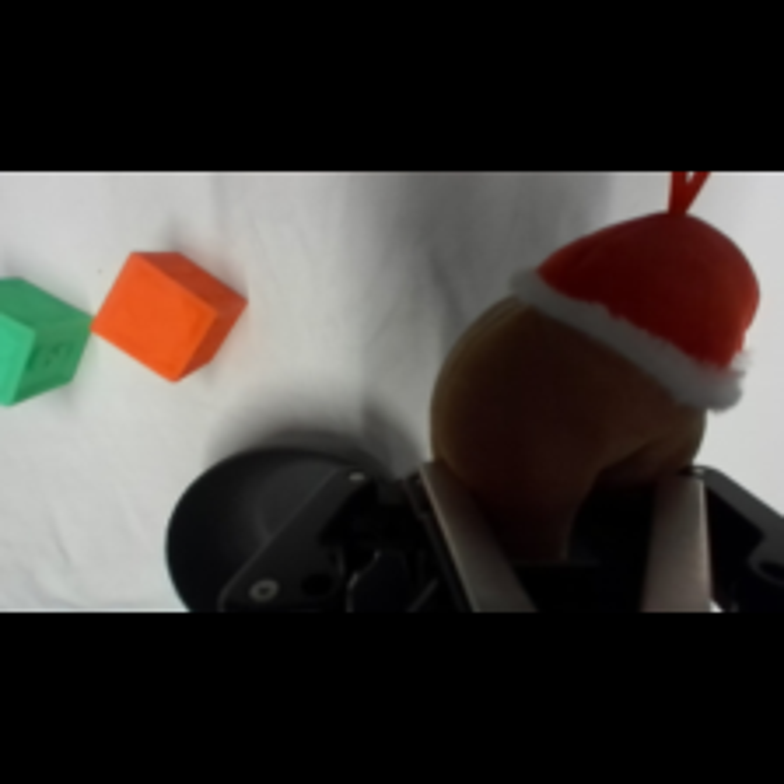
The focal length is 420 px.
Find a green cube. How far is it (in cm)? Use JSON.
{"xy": [40, 341], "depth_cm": 25.2}
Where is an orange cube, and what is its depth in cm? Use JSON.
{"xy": [169, 316], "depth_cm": 24.0}
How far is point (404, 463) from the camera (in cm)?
31.9
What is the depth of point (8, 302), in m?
0.25
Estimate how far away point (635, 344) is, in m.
0.10
